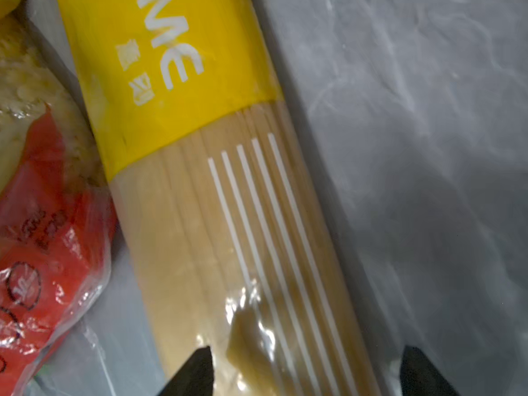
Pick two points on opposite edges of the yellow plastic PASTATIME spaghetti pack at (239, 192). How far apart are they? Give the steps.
Physical span ≈ 7.4 cm
Endpoints: (123, 231), (306, 170)
Apparent span = sqrt((306 - 123)^2 + (231 - 170)^2) = 193 px
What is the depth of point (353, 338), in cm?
10.3
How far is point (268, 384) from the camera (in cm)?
10.1
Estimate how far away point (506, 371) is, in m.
0.10
